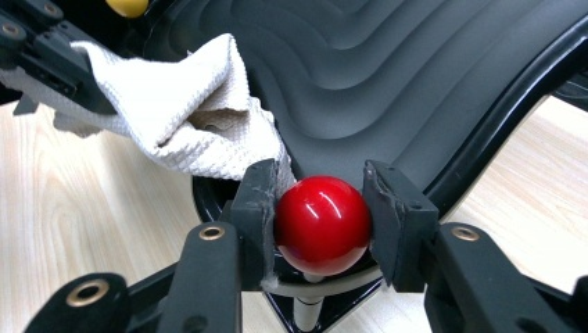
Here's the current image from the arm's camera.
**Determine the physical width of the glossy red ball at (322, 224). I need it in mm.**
around 28 mm

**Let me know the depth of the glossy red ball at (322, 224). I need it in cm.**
around 8.2 cm

